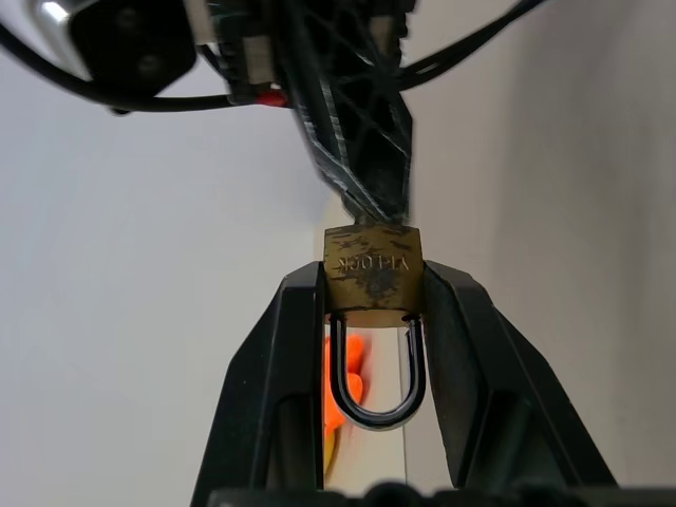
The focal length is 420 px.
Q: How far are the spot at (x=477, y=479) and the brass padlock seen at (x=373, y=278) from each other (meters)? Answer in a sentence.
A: distance from the spot at (x=477, y=479) to the brass padlock seen at (x=373, y=278) is roughly 0.043 m
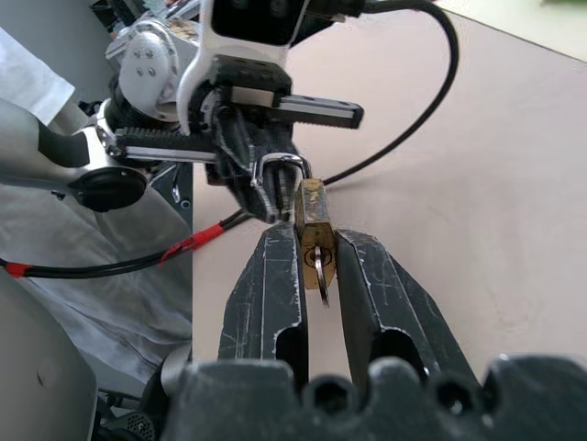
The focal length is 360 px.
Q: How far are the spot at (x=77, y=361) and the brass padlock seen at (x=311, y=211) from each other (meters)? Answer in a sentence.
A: distance from the spot at (x=77, y=361) to the brass padlock seen at (x=311, y=211) is roughly 0.282 m
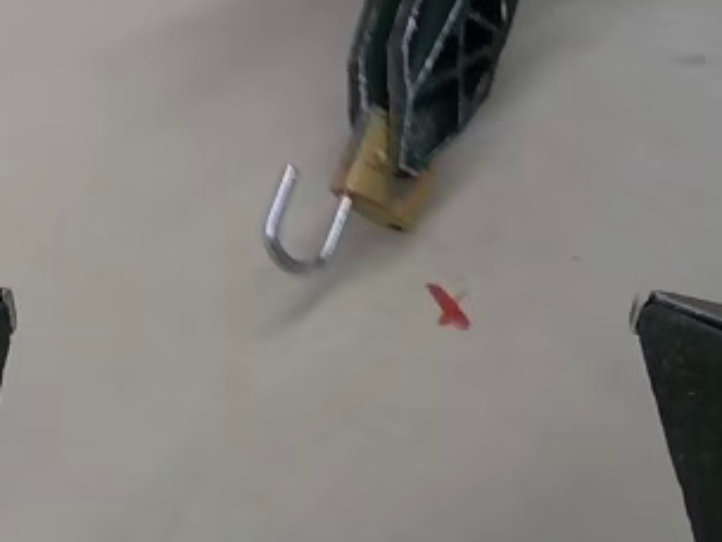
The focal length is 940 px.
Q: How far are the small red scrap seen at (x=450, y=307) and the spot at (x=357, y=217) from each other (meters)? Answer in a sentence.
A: distance from the small red scrap seen at (x=450, y=307) to the spot at (x=357, y=217) is roughly 0.037 m
